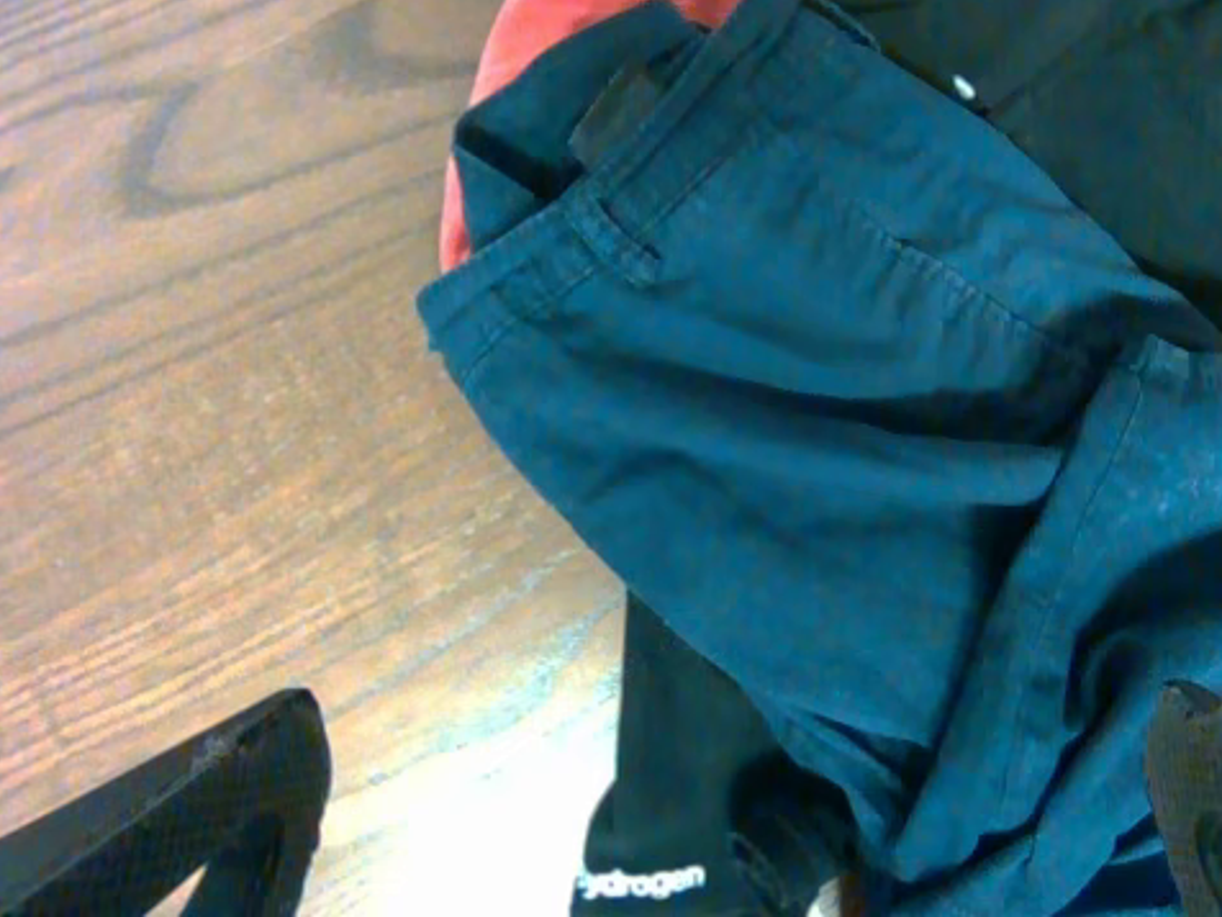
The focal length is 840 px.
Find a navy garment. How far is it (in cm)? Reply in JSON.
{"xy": [922, 455], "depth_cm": 26.3}
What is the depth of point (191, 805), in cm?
7.1
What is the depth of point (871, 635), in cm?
26.0
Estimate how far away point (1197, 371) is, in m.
0.27
